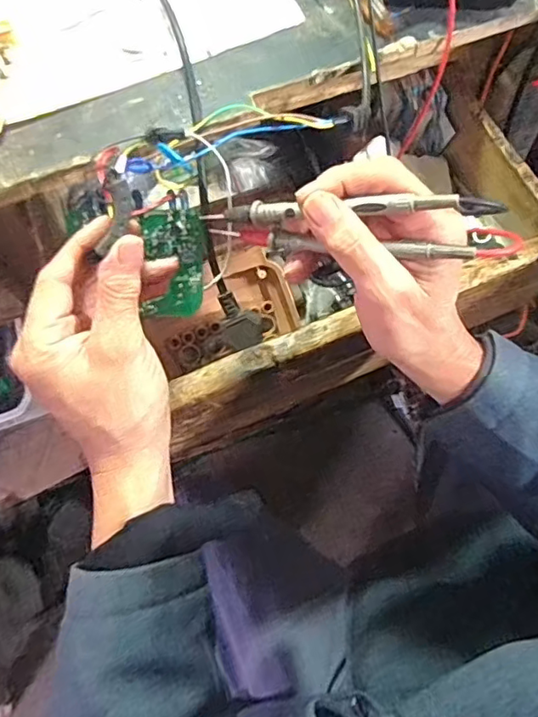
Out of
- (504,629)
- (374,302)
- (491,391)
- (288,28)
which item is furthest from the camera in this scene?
(504,629)

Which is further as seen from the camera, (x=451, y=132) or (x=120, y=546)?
(x=451, y=132)

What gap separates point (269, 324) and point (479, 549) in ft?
0.983

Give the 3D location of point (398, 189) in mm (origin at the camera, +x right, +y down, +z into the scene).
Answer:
(65, -85, 274)

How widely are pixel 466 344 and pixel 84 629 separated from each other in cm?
25.4

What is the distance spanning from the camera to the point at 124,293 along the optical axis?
32.2 centimetres

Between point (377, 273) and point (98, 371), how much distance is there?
0.521 ft

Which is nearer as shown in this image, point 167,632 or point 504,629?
point 167,632

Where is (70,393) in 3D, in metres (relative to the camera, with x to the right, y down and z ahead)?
(-0.105, 0.015, 0.326)

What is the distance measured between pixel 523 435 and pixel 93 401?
0.243 meters

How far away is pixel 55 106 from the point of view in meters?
0.384

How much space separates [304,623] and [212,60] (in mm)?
485

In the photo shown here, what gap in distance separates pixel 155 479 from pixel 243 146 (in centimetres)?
32.9

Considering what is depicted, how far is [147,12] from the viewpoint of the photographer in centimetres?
40.0

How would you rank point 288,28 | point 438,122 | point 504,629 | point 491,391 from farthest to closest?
point 438,122, point 504,629, point 288,28, point 491,391

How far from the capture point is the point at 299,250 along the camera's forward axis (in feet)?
1.030

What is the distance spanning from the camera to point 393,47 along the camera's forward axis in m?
0.394

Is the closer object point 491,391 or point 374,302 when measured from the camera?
point 374,302

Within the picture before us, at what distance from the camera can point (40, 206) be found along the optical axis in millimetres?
459

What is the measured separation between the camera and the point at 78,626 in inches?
13.45

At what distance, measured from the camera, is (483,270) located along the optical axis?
16.36 inches

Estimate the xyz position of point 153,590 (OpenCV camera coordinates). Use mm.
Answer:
(-60, 119, 341)

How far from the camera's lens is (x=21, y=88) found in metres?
0.382
